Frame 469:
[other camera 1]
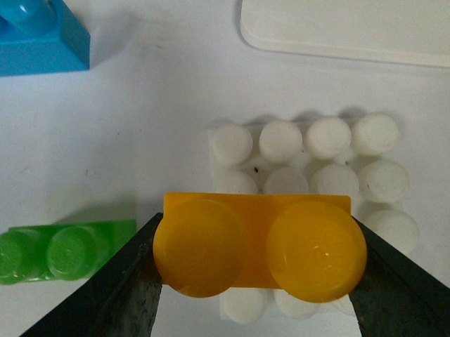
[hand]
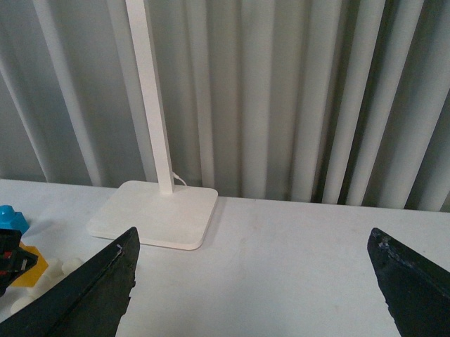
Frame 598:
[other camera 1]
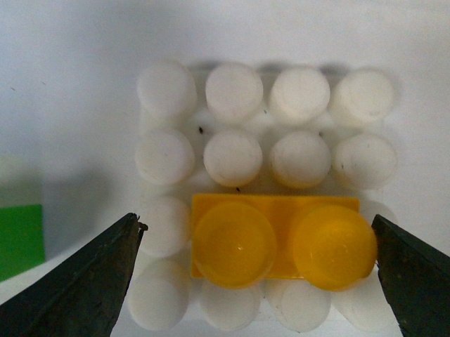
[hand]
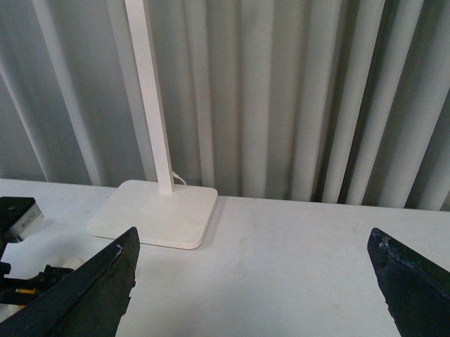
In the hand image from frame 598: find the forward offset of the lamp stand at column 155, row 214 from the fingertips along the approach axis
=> About 33.3 cm
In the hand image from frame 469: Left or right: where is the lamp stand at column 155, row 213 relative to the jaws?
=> Left
